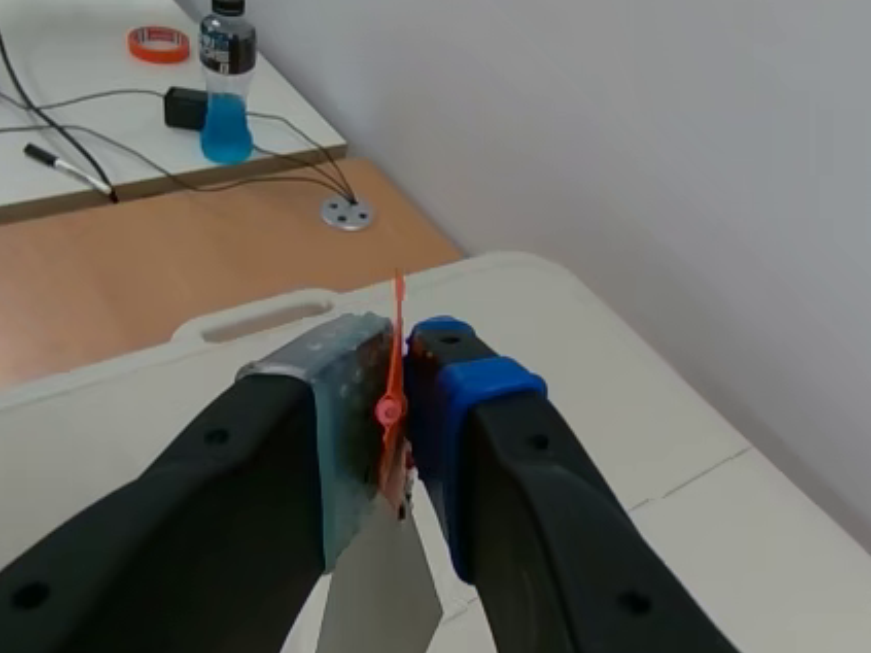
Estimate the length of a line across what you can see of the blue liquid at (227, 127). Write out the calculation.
Real span ≈ 8.9 cm
Endpoints: (227, 95), (227, 163)
Span in the image = 163 − 95 = 68 px
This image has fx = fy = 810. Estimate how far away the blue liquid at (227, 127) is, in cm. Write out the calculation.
Depth = focal length × real span ÷ span in the image = 810 × 8.9 ÷ 68 = 106.0 cm
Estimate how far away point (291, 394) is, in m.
0.097
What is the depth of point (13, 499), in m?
0.464
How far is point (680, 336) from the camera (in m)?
0.825
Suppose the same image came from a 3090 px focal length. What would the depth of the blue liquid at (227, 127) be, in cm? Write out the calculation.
Depth = focal length × real span ÷ span in the image = 3090 × 8.9 ÷ 68 = 404.4 cm
